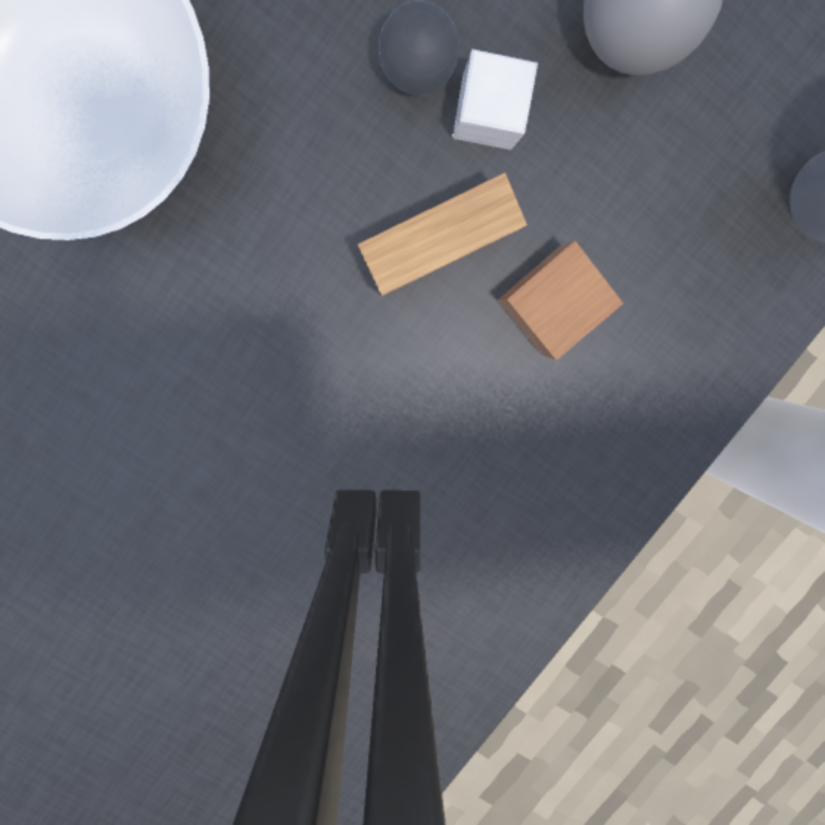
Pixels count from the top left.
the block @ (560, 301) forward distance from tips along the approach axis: 20.8 cm
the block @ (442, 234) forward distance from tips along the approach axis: 21.0 cm
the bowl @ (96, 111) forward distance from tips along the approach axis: 25.4 cm
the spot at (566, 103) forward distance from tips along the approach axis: 27.8 cm
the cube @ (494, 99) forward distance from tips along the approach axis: 23.9 cm
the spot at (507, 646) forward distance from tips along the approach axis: 14.2 cm
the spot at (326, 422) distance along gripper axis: 19.6 cm
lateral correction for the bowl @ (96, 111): left
